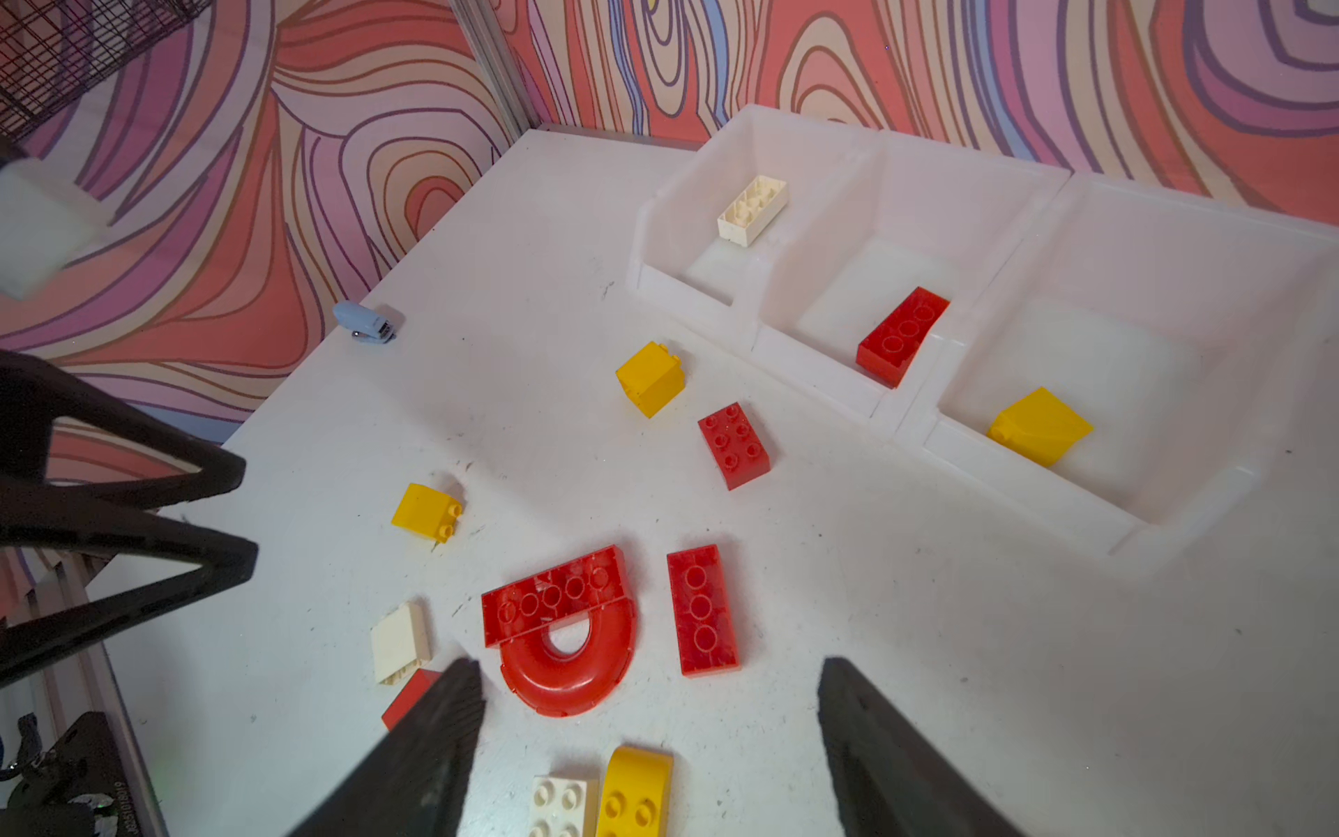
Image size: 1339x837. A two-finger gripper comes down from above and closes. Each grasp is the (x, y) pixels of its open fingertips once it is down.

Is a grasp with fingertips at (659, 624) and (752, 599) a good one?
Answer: Yes

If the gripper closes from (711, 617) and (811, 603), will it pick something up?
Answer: No

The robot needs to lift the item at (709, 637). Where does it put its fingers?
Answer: [[663, 621], [749, 604]]

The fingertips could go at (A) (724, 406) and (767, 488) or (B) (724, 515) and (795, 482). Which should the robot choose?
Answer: A

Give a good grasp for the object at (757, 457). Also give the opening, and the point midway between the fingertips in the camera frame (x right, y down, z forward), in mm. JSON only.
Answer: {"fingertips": [[700, 466], [769, 432]], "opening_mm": 54, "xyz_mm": [64, 21, 337]}

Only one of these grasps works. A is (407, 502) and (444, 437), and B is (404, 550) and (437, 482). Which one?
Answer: B

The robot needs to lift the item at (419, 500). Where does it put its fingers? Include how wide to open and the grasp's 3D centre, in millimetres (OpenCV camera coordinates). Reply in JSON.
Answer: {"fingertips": [[409, 564], [446, 474]], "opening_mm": 71, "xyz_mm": [-176, 75, 380]}

